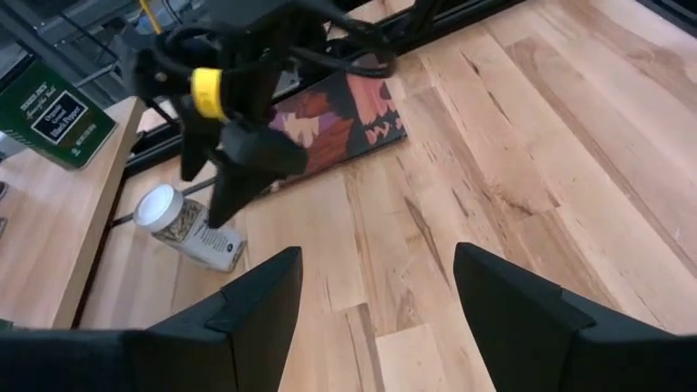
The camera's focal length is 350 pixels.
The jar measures 49 millimetres across.
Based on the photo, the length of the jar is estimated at 109 millimetres.
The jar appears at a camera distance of 326 millimetres.
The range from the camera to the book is 442 millimetres.
